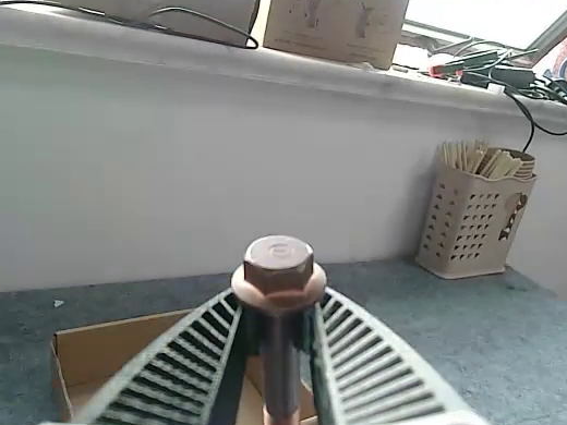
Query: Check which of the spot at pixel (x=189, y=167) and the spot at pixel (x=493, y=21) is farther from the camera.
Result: The spot at pixel (x=493, y=21).
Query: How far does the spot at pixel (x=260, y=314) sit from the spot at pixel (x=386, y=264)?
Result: 62.0 cm.
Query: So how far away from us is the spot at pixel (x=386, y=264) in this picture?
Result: 71.2 cm.
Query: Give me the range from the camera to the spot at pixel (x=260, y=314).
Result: 11.4 cm.
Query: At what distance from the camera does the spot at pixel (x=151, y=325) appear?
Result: 40.4 cm.
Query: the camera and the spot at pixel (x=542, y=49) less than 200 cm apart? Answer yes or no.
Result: Yes.
